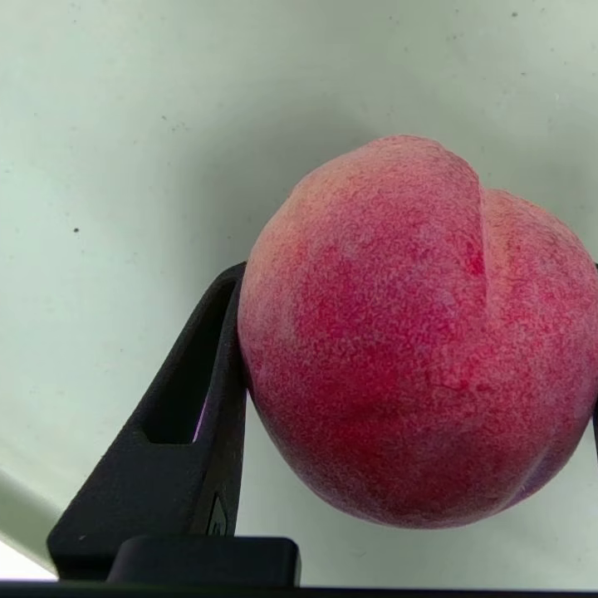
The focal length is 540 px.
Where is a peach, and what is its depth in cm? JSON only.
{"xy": [423, 300], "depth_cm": 7.7}
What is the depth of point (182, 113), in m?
0.139
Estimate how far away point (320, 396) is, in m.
0.081
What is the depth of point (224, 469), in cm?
8.4
